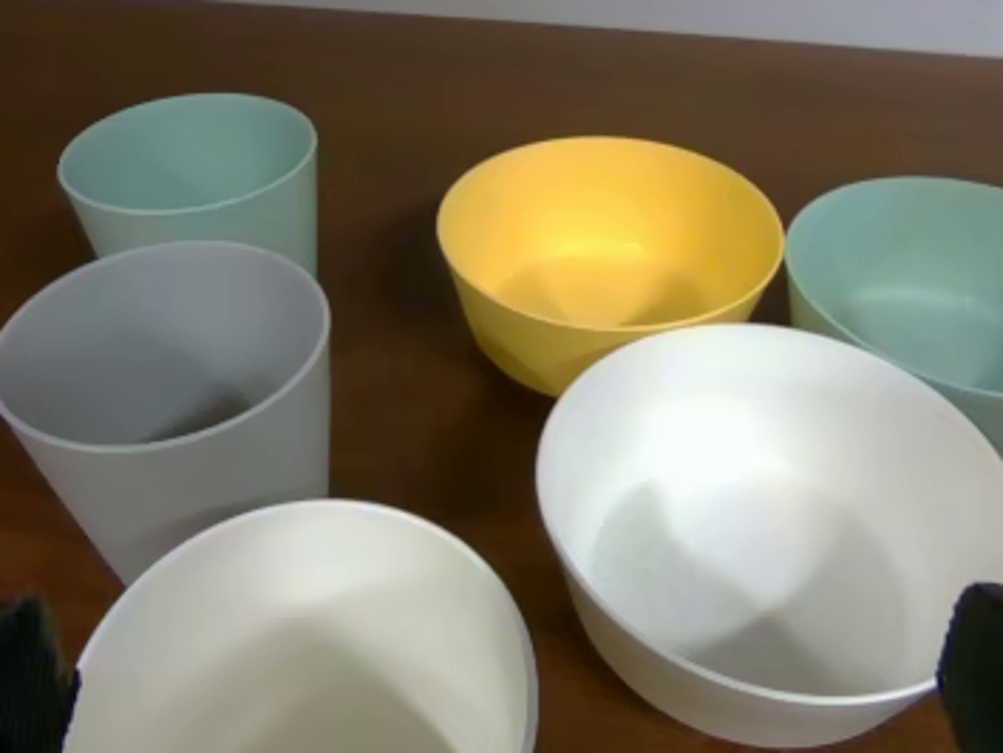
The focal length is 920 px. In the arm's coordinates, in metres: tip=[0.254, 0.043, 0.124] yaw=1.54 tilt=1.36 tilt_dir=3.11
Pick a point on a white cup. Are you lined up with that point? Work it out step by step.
White cup: at (157, 372)
Going straight down, the gripper lands: below the picture
Offset right in the picture ≈ -0.101 m
Offset up in the picture ≈ 0.139 m
Picture right, in the arm's axes = (cos(yaw), sin(yaw)) = (cos(1.54), sin(1.54)) = (0.031, 1.000)
Picture up, in the arm's axes = (-sin(yaw), cos(yaw)) = (-1.000, 0.031)
Move = offset right × picture right + offset up × picture up = -0.101 × (0.031, 1.000) + 0.139 × (-1.000, 0.031) = (-0.142, -0.097) m
New position = tip + move = (0.254, 0.043) + (-0.142, -0.097) = (0.112, -0.054) m
Distance to move = √((-0.142)² + (-0.097)²) = 0.172 m
Lined up (within 0.02 m)? 0.172 ≥ 0.02, so no
